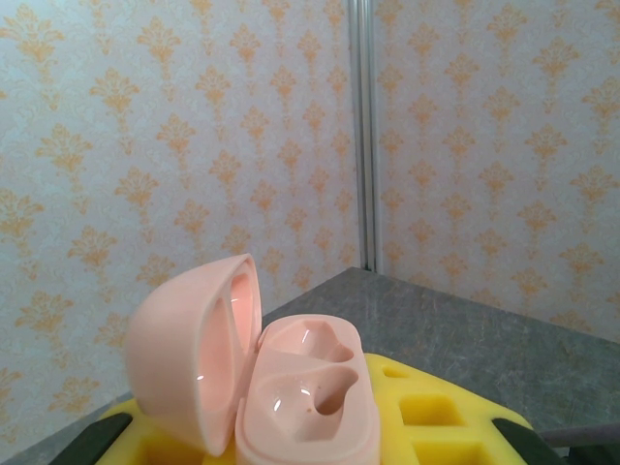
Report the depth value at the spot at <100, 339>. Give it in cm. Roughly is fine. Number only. 51
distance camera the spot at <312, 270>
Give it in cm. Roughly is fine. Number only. 80
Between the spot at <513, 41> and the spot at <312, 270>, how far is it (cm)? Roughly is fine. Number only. 53
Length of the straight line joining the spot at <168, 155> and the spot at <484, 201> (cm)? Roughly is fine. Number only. 55
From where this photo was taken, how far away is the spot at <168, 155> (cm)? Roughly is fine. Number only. 54
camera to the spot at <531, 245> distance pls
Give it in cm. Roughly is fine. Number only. 66
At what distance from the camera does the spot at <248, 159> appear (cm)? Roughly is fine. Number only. 64
